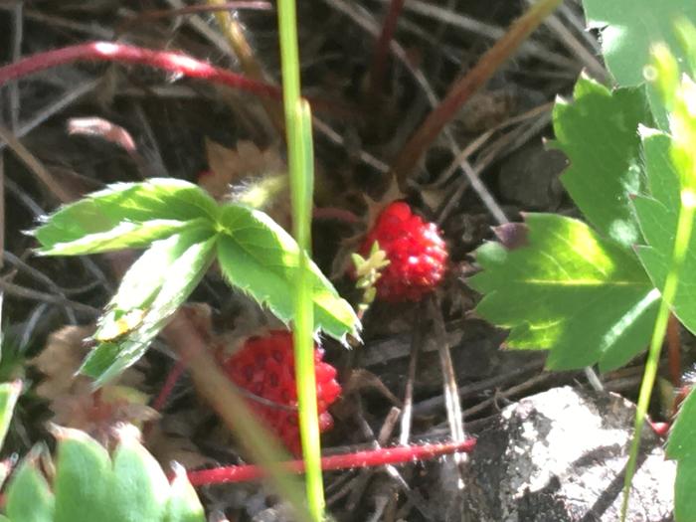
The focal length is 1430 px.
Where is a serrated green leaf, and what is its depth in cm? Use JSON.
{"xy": [566, 293], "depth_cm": 16.9}
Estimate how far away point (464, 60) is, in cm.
20.0
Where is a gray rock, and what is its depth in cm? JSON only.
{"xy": [567, 462], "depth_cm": 16.0}
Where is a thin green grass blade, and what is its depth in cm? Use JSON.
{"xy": [307, 321], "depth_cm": 12.5}
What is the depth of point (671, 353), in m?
0.175
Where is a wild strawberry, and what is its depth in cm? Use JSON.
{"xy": [279, 384], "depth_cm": 17.1}
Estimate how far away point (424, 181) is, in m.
0.196
